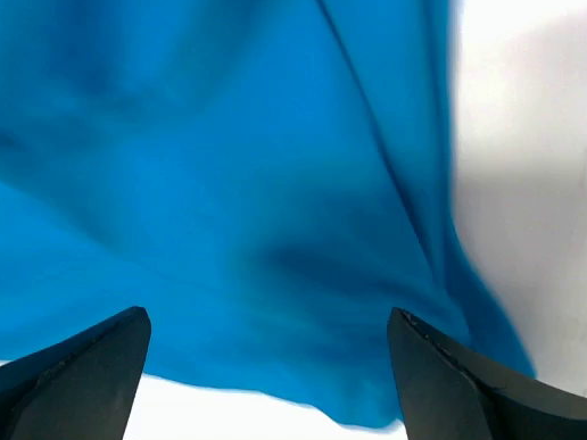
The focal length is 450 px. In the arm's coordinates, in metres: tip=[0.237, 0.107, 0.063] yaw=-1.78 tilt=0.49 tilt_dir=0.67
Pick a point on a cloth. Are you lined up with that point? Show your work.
Cloth: at (208, 182)
Going straight down, the gripper lands at: (322, 241)
Offset right in the image ≈ -0.053 m
Offset up in the image ≈ 0.019 m
Image right, in the arm's axes = (cos(yaw), sin(yaw)) = (cos(-1.78), sin(-1.78)) = (-0.208, -0.978)
Image up, in the arm's axes = (-sin(yaw), cos(yaw)) = (0.978, -0.208)
Move = offset right · image right + offset up · image up = -0.053 · (-0.208, -0.978) + 0.019 · (0.978, -0.208) = (0.030, 0.048) m
Target = tip + move = (0.237, 0.107) + (0.030, 0.048) = (0.267, 0.155) m
Distance to move = √(0.030² + 0.048²) = 0.057 m
Lined up (within 0.02 m)? 0.057 ≥ 0.02, so no
